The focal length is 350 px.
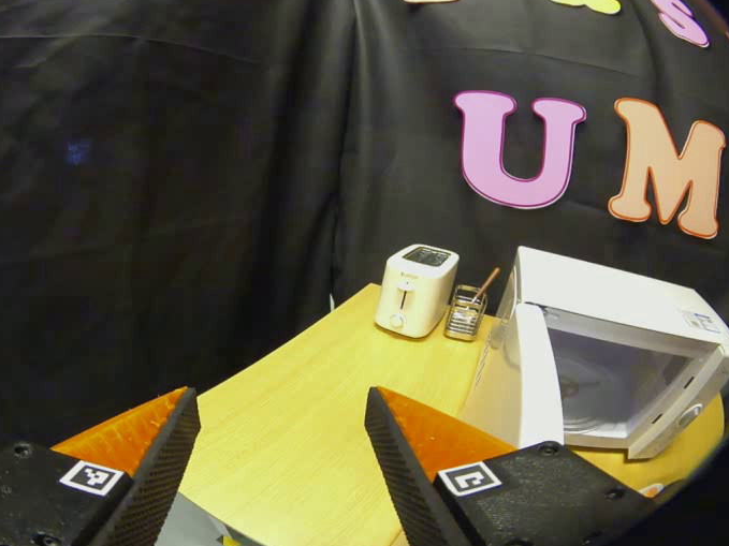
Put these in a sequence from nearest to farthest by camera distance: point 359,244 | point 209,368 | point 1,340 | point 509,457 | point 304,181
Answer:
point 509,457
point 1,340
point 209,368
point 304,181
point 359,244

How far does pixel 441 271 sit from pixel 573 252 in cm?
37.0

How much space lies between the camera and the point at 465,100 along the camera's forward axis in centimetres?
72.8

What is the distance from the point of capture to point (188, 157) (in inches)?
19.39

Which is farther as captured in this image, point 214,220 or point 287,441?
point 214,220

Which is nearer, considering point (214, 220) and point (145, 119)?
point (145, 119)

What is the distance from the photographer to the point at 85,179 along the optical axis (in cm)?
34.8

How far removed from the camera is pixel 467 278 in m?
0.856

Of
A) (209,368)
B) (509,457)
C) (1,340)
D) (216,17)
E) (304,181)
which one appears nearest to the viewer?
(509,457)

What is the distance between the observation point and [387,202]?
0.893m

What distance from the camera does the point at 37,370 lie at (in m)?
0.333

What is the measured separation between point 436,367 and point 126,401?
58.1 centimetres

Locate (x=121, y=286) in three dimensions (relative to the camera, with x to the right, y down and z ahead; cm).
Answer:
(-38.0, 3.4, 44.4)

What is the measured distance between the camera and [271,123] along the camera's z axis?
0.629m

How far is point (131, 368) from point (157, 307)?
0.144 meters

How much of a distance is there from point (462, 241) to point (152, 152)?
71.9cm

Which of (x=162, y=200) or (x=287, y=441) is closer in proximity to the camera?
(x=287, y=441)

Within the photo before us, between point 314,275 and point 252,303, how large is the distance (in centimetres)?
24.6

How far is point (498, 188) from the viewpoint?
763 millimetres

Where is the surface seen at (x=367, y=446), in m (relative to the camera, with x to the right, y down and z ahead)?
(0.018, 0.264, 0.408)

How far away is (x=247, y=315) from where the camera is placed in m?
0.737

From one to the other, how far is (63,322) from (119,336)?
107mm

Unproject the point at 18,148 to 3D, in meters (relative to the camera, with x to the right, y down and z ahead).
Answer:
(-0.439, -0.178, 0.242)
